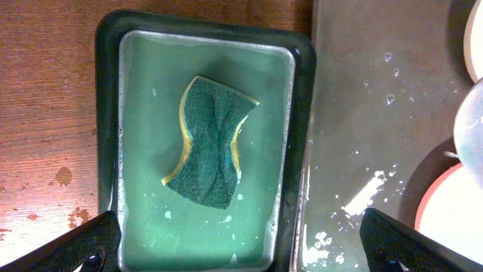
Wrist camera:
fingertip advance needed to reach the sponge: 13.9 cm.
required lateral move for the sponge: Left.
